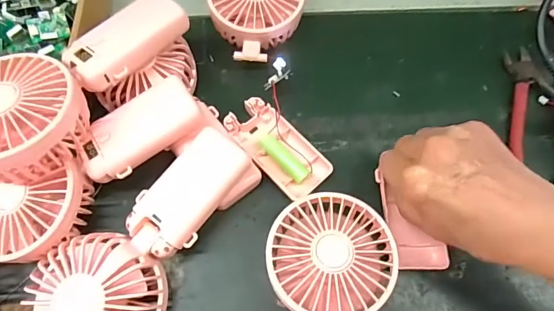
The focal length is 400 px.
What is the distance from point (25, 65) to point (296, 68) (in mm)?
223

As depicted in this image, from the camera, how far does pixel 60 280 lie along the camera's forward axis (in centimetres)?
26.4

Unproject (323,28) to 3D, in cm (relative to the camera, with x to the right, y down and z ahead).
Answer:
(4.8, -12.9, 40.7)

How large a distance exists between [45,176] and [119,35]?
11.4 centimetres

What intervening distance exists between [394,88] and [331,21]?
0.320 ft

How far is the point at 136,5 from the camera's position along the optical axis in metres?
0.311

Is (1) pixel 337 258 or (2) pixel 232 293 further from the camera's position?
(2) pixel 232 293

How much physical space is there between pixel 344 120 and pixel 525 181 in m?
0.155

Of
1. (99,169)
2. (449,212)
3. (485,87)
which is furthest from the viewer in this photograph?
(485,87)

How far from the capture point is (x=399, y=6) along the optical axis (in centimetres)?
41.1

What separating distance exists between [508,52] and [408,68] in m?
0.100

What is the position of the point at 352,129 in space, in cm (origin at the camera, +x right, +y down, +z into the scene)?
(6.7, -2.3, 36.2)

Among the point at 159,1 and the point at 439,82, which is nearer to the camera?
the point at 159,1

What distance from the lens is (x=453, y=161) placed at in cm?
25.3

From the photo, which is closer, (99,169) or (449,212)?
(449,212)

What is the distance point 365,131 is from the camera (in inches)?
14.21

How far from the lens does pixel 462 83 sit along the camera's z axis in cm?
38.3

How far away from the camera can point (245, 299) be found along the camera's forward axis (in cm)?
31.3

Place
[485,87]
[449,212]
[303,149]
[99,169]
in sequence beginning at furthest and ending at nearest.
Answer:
[485,87] → [303,149] → [99,169] → [449,212]

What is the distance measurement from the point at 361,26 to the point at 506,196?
0.231 meters

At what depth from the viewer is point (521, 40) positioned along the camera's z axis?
0.397 meters

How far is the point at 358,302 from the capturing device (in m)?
0.263

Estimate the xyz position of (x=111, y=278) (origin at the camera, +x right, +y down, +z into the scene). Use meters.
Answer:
(-0.107, 0.079, 0.262)
